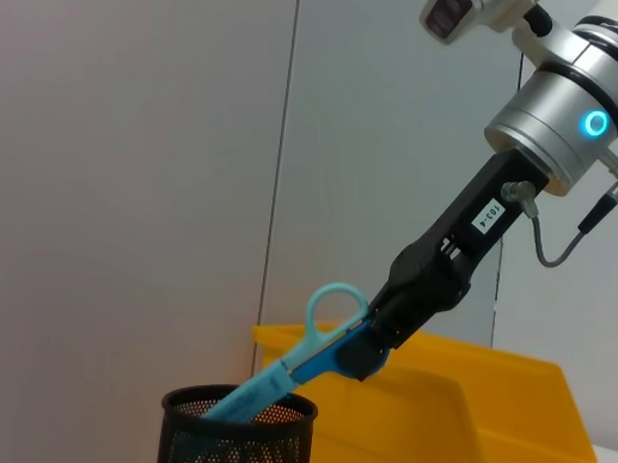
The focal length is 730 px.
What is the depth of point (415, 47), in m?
0.732
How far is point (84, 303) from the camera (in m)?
0.465
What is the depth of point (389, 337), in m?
0.391
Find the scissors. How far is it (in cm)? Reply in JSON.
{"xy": [312, 359], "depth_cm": 38.9}
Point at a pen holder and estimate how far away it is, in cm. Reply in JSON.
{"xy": [271, 443], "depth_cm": 34.8}
